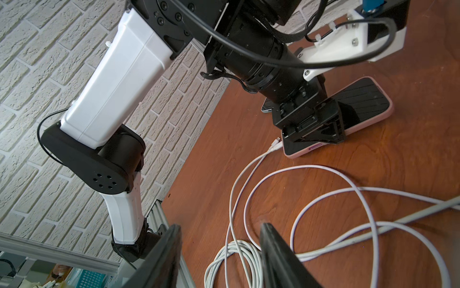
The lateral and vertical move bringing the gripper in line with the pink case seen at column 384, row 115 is 8.4 inches right and 0.8 inches up.
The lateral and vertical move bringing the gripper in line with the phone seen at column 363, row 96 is 8.1 inches right and 1.5 inches up.
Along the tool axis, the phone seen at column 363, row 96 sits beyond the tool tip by 7.0 inches.
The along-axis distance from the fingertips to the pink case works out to 5.6 inches.
